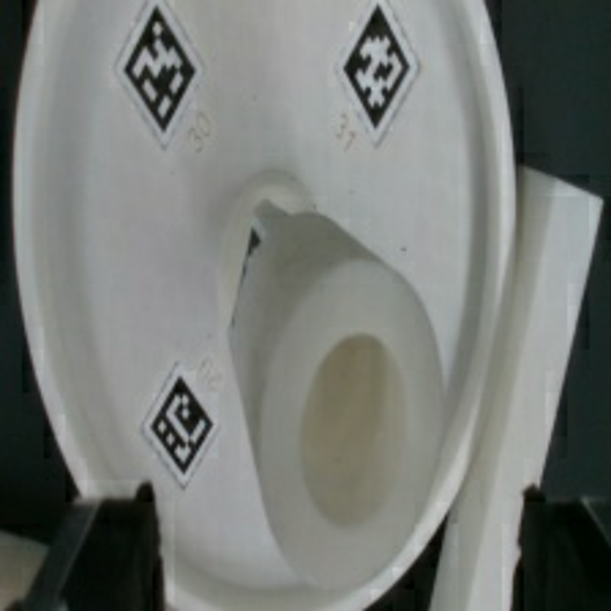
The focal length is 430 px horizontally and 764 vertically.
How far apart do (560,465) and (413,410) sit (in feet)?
0.539

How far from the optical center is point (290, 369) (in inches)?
3.44

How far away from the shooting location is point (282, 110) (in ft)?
0.584

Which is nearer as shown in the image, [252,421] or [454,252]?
[252,421]

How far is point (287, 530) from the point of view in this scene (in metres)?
0.092

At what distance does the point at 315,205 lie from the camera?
185mm

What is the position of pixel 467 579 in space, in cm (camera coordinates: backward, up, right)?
(-19.4, -7.1, 7.1)

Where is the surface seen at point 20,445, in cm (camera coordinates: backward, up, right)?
(-19.7, -3.7, -13.2)

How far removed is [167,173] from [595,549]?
0.160 meters

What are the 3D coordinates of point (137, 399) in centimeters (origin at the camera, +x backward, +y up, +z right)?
(-19.2, -2.5, -7.7)

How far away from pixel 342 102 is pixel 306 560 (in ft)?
0.383

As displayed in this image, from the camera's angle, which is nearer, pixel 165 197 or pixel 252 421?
pixel 252 421

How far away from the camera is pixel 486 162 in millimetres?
182

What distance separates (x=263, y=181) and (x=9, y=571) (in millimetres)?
149

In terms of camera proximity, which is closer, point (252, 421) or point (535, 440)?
point (252, 421)

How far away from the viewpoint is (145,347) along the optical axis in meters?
0.189

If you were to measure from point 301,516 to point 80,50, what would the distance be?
0.461ft

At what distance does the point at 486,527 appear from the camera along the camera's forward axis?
18.7 cm

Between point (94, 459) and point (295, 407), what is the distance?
137 mm

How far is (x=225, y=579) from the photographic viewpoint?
0.207 meters

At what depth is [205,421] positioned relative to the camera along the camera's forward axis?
0.196m
